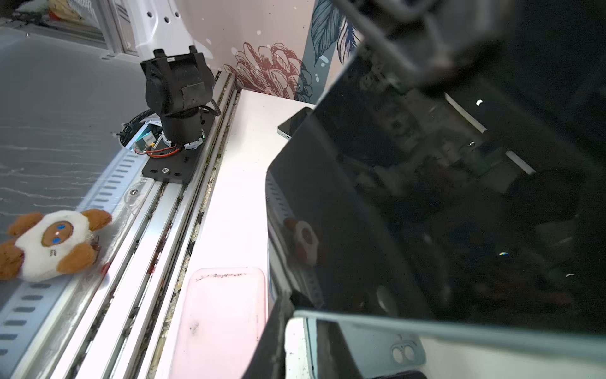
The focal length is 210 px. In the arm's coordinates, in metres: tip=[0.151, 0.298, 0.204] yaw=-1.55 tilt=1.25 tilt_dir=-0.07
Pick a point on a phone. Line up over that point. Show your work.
Phone: pixel (287, 128)
Going straight down, the gripper lands at: (253, 367)
Gap right in the image ≈ 0.017 m
Gap up in the image ≈ 0.413 m
Image right, in the arm's axes = (cos(yaw), sin(yaw)) = (cos(-1.55), sin(-1.55)) = (0.021, -1.000)
Image up, in the arm's axes = (-sin(yaw), cos(yaw)) = (1.000, 0.021)
Move = gap right × image right + gap up × image up = 0.017 × (0.021, -1.000) + 0.413 × (1.000, 0.021) = (0.413, -0.008) m
Target = tip + move = (0.151, 0.298) + (0.413, -0.008) = (0.564, 0.290) m
Distance to move = √(0.413² + (-0.008)²) = 0.413 m
Lined up to begin with (within 0.02 m)? 0.413 ≥ 0.02, so no
